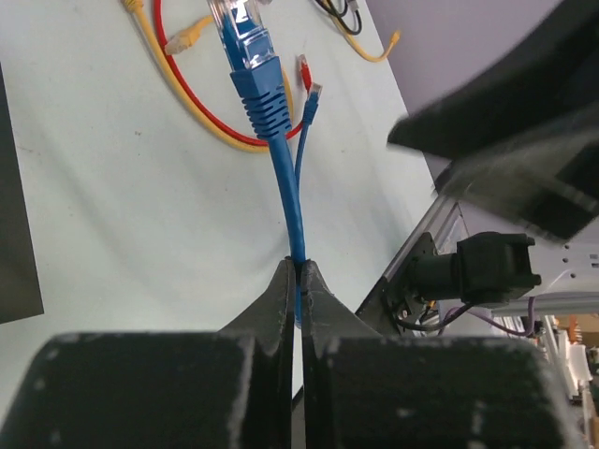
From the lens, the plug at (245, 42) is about 4 inches away.
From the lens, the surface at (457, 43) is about 25 inches away.
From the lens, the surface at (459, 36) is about 25 inches away.
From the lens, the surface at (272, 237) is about 13 inches away.
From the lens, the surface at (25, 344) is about 7 inches away.
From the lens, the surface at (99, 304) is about 9 inches away.
